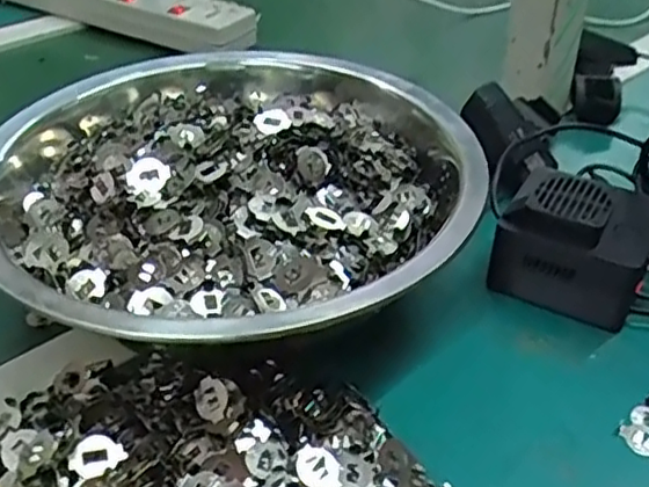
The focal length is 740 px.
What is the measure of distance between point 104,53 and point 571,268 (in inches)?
19.60

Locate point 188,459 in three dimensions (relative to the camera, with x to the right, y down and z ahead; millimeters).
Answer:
(-54, 85, 292)

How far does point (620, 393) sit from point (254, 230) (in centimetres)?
19.5

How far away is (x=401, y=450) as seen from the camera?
0.319 m

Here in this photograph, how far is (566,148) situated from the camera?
59.6 cm

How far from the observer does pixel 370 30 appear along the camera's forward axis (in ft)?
2.707

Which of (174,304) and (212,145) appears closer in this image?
(174,304)

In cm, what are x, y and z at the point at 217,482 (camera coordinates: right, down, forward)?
(-4.1, 9.2, 28.3)

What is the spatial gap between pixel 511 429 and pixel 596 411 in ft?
0.151

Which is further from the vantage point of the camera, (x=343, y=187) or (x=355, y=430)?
(x=343, y=187)

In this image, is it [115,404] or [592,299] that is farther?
[592,299]

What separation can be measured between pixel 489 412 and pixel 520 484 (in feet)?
0.127

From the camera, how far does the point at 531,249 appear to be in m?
0.388

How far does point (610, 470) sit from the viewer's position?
323 millimetres

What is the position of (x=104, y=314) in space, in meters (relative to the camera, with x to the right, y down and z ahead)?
(-0.088, 0.028, 0.296)

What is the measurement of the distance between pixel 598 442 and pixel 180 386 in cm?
19.1

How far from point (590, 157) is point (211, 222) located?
0.359 meters

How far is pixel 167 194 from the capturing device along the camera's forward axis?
14.09 inches

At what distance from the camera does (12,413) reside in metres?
0.339

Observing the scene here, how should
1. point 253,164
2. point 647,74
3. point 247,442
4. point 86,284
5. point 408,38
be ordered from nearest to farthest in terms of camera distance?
1. point 247,442
2. point 86,284
3. point 253,164
4. point 647,74
5. point 408,38

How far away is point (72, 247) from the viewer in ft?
1.178

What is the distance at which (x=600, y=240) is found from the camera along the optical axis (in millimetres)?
375

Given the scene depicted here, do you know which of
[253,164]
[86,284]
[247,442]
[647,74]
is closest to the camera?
[247,442]
